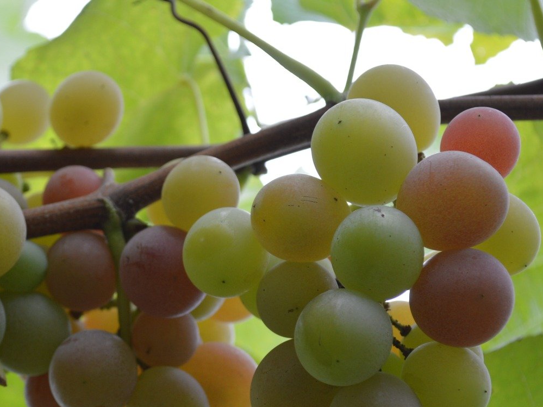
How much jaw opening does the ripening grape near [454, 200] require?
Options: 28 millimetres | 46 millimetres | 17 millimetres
17 millimetres
